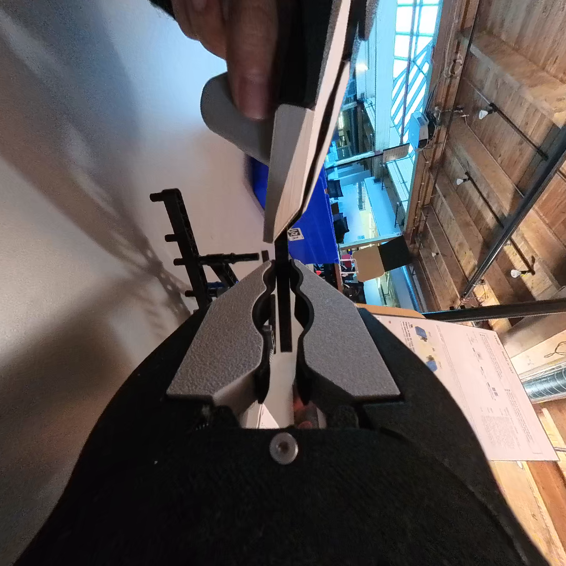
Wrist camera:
[request] camera distance: pixel <165, 371> less than pixel <453, 37>? Yes or no?
[reply] yes
[request] camera distance: pixel <546, 400> less than pixel <493, 349>? Yes or no?
[reply] no
[request] camera distance: pixel <525, 228> less than pixel <263, 309>? Yes or no?
[reply] no
[request] Compute the depth of pixel <368, 12> in camera coordinates.
[reply] 112 millimeters
[request] Determine the distance from pixel <525, 228> to pixel <165, 371>.
[reply] 4667 millimeters
